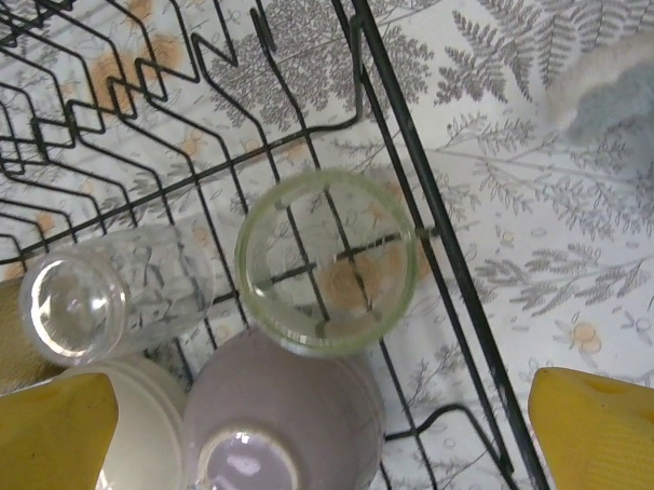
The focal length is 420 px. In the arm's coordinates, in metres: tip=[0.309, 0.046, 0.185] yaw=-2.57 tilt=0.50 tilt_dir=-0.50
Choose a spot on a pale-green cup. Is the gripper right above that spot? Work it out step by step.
Pale-green cup: at (325, 261)
Spot straight below the gripper: (350, 347)
Offset right in the picture ≈ -0.041 m
Offset up in the picture ≈ 0.016 m
Picture right, in the arm's axes = (cos(yaw), sin(yaw)) = (cos(-2.57), sin(-2.57)) = (-0.841, -0.541)
Picture up, in the arm's axes = (-sin(yaw), cos(yaw)) = (0.541, -0.841)
Move = offset right × picture right + offset up × picture up = -0.041 × (-0.841, -0.541) + 0.016 × (0.541, -0.841) = (0.043, 0.009) m
Goal = tip + move = (0.309, 0.046) + (0.043, 0.009) = (0.352, 0.055) m
Distance to move = √(0.043² + 0.009²) = 0.044 m
Lined up (within 0.02 m)? 0.044 ≥ 0.02, so no
